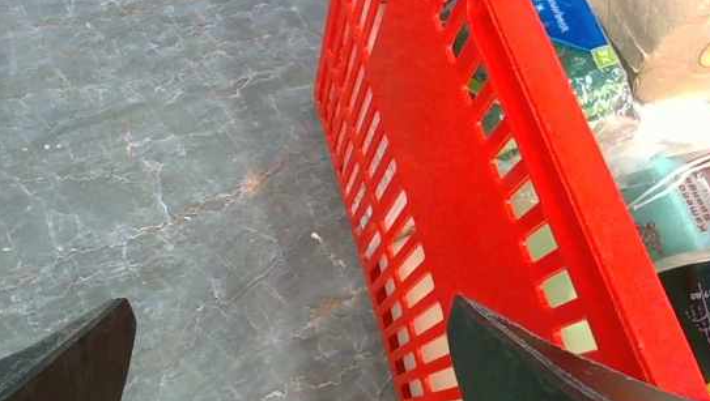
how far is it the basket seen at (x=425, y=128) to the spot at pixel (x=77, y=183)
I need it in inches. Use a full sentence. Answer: A string stretched from the basket seen at (x=425, y=128) to the spot at pixel (x=77, y=183) would measure 9 inches.
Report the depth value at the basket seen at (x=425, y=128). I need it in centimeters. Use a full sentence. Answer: The z-distance from the camera to the basket seen at (x=425, y=128) is 25 centimeters.
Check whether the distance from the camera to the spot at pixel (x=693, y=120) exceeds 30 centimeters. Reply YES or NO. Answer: YES
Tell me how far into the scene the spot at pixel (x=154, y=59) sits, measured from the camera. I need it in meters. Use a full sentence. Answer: Measured from the camera, the spot at pixel (x=154, y=59) is 0.40 meters away.
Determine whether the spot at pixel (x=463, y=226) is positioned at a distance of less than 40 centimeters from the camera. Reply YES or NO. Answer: YES
